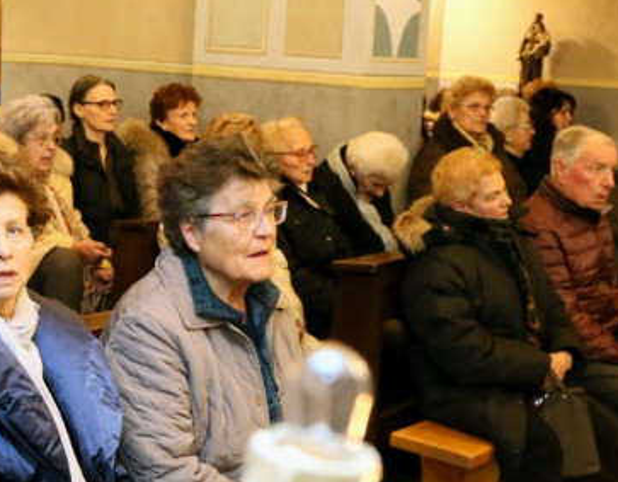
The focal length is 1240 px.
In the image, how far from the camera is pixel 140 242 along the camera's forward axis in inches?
193

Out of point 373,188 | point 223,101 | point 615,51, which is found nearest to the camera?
point 373,188

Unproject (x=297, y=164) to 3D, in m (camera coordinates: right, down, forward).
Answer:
(-0.05, -0.31, 5.00)

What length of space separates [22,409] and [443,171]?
216 centimetres

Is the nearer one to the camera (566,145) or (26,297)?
(26,297)

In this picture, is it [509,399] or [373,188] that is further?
[373,188]

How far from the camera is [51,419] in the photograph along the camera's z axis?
2185 mm

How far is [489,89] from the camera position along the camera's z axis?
6236 mm

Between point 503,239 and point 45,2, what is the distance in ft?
17.0

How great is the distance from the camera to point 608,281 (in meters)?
4.55

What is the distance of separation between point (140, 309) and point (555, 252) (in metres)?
2.18

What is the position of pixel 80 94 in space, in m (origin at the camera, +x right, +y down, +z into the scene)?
(-1.08, -0.70, 5.83)

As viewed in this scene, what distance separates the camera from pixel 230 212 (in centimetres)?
264

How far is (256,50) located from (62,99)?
1.76 metres

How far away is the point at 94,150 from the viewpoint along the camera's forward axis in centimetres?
569

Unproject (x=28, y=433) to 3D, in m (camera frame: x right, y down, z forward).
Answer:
(-0.50, 0.34, 2.15)

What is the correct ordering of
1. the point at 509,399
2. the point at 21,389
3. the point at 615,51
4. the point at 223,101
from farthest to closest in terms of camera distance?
the point at 615,51 > the point at 223,101 > the point at 509,399 > the point at 21,389

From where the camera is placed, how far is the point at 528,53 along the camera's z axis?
10.2 m

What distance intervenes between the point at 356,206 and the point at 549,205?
0.92 m

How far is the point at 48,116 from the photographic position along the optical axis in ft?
15.3

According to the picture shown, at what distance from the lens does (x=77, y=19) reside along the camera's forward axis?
26.6 ft

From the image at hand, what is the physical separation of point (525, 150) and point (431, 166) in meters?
1.26

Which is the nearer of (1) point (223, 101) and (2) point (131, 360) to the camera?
(2) point (131, 360)
